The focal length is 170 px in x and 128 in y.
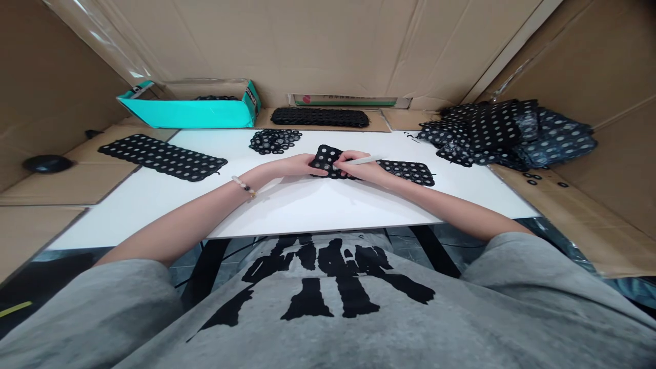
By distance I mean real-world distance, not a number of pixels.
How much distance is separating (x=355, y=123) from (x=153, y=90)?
0.611 meters

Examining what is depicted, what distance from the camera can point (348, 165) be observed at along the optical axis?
1.122ft

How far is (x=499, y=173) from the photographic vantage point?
426 mm

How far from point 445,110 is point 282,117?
0.597 meters

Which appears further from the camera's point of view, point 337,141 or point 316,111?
point 316,111

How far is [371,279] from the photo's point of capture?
0.633 feet

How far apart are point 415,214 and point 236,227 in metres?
0.336

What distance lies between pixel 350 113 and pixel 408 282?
1.979 feet

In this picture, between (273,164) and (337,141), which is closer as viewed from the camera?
(273,164)

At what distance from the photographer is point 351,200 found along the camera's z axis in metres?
0.338

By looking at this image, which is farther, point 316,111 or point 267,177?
point 316,111

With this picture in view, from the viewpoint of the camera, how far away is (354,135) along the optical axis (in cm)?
53.0

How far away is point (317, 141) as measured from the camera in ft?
1.610

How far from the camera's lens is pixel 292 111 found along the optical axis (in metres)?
0.544

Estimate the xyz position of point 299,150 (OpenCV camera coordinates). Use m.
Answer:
(-0.094, -0.116, 0.457)

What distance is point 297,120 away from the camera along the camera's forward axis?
517 millimetres

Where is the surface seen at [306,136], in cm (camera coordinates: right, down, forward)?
(-8.3, -18.4, 50.0)

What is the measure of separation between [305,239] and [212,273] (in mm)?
215

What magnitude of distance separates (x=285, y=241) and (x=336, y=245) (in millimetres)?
114

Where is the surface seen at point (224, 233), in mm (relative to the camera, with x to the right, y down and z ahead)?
(-186, 115, 281)

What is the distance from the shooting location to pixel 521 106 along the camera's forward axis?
1.364ft
